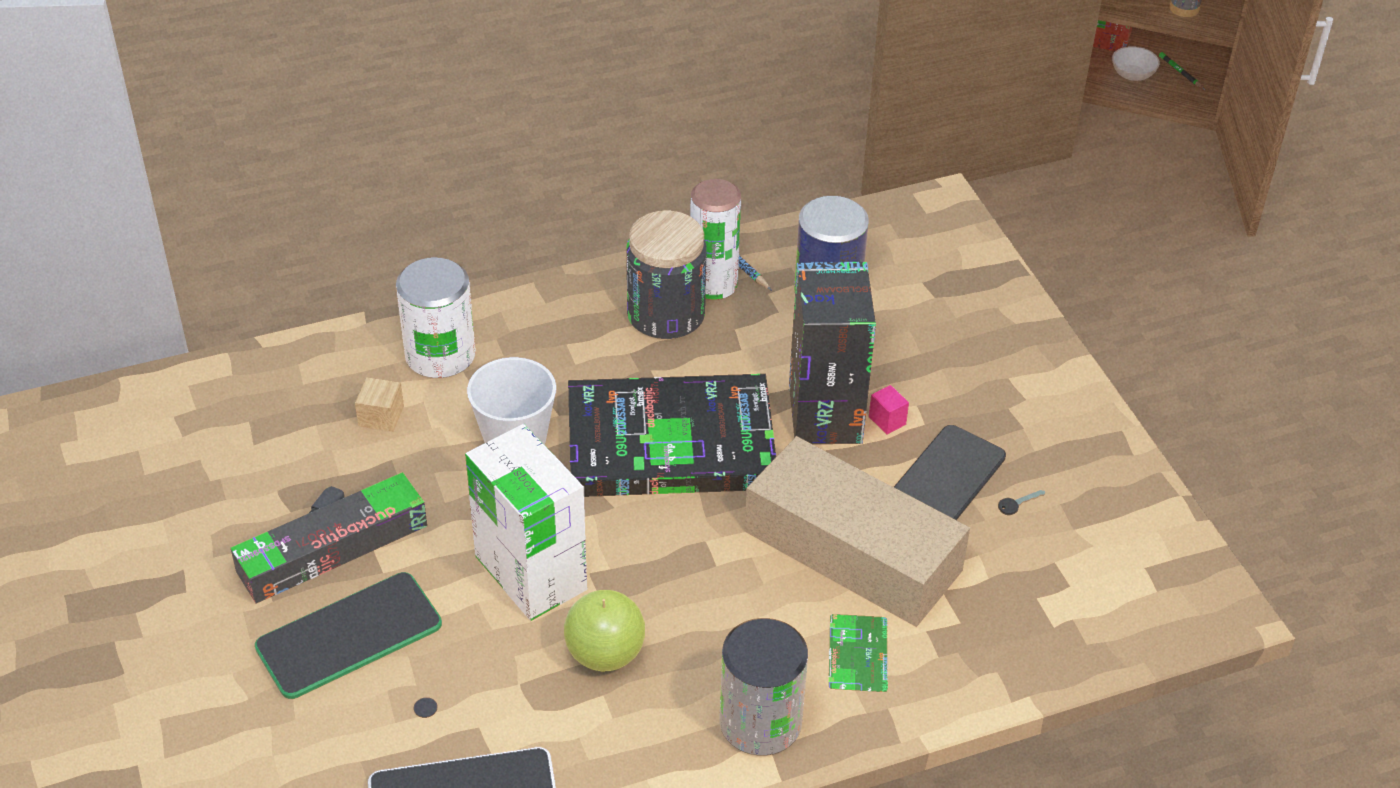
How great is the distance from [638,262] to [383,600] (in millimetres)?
450

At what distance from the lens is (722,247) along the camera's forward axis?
211.0cm

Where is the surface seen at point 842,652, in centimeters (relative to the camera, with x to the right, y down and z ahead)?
(13.2, 23.9, 183.8)

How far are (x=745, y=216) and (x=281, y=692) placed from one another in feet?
5.931

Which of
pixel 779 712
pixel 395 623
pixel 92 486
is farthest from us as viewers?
pixel 92 486

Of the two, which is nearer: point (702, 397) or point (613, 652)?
point (613, 652)

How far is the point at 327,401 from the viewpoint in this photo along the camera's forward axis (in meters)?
2.052

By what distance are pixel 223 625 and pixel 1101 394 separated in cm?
91.9

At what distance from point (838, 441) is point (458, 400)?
395mm

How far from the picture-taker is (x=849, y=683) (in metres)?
1.813

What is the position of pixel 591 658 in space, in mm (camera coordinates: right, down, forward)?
(-97, 237, 1781)

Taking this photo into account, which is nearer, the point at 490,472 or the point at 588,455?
the point at 490,472

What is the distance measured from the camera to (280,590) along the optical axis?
1.873 meters

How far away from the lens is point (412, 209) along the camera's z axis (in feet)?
11.288

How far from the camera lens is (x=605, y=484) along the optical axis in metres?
1.956

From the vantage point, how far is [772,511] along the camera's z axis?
188.9 cm

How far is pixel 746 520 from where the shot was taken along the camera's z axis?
1924 millimetres
